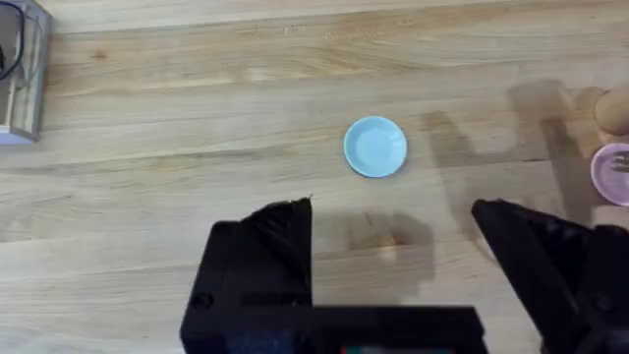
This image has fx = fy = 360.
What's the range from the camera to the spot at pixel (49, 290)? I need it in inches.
Approximately 16.8 inches.
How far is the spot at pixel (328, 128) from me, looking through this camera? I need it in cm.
Approximately 46.7 centimetres.
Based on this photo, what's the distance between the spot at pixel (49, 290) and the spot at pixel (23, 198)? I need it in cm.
Approximately 12.2 centimetres.
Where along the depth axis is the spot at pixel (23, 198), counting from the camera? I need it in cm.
Approximately 45.0 centimetres.
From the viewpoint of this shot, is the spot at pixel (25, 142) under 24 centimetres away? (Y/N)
N.
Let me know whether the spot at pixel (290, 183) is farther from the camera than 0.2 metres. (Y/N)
Y.
